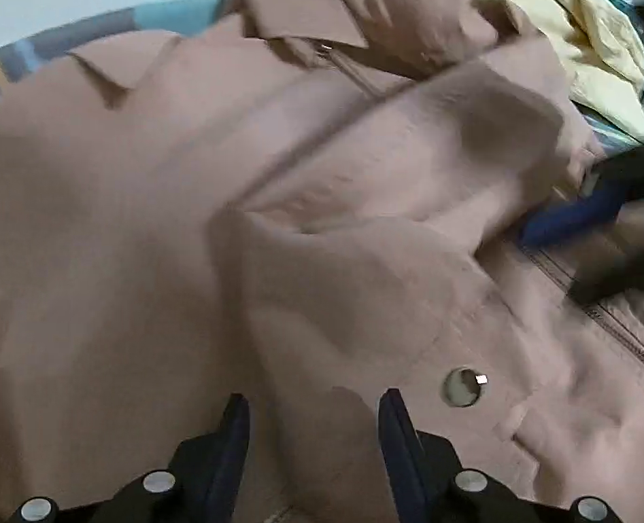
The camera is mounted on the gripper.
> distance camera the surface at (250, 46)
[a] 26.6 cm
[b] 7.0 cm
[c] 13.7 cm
a
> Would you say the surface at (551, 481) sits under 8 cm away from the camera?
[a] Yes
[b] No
b
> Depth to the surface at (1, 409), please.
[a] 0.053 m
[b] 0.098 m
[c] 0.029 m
b
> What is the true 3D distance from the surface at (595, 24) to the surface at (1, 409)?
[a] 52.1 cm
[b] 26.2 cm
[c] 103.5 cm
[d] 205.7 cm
a
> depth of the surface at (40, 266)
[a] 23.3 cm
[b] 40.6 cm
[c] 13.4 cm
c
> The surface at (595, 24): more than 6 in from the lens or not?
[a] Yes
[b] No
a
